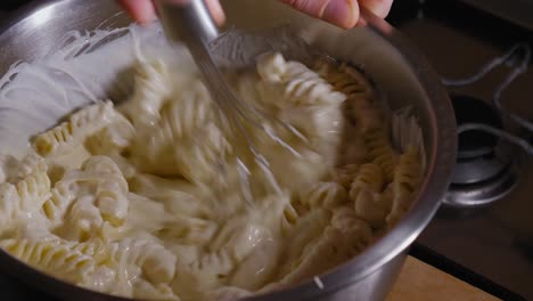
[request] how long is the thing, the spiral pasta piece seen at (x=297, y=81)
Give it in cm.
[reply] About 4.7 centimetres
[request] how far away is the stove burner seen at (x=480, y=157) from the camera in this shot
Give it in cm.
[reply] About 56.9 centimetres
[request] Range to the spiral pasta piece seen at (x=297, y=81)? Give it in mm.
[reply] About 535 millimetres
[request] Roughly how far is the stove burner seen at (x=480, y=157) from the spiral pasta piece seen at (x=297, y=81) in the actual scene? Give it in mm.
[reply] About 114 millimetres
